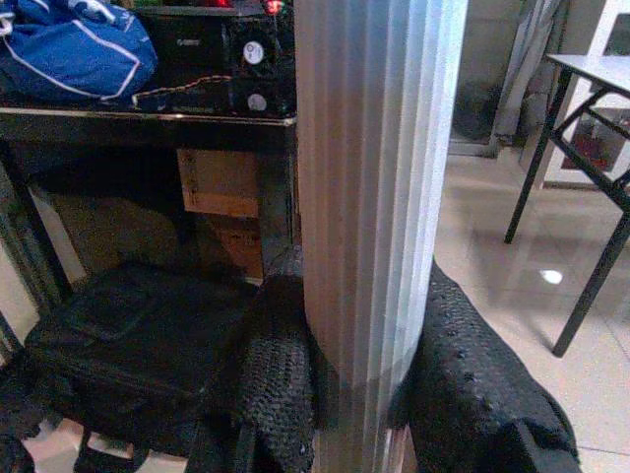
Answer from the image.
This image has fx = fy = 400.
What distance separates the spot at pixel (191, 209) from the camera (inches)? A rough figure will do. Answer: Maybe 39 in.
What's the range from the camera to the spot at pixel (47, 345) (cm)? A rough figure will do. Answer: That's 88 cm.
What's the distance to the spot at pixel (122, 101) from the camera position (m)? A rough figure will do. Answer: Somewhere near 0.84 m.
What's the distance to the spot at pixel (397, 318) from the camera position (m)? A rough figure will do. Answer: It's roughly 0.06 m from the lens.
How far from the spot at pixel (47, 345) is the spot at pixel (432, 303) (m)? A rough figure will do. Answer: approx 1.04 m
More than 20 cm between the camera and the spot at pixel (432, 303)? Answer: No
